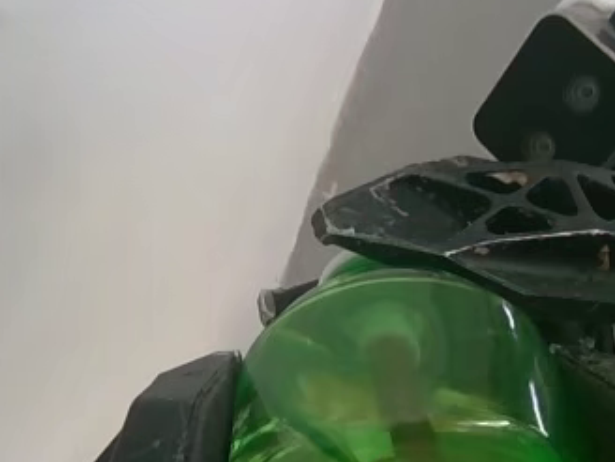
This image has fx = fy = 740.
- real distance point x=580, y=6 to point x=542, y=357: 0.106 metres
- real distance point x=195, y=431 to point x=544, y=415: 0.038 metres
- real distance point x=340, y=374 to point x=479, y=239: 0.029 metres
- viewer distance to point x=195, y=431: 0.075 metres
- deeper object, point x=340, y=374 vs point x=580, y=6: point x=580, y=6
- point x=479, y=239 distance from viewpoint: 0.100 metres
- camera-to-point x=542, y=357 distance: 0.092 metres
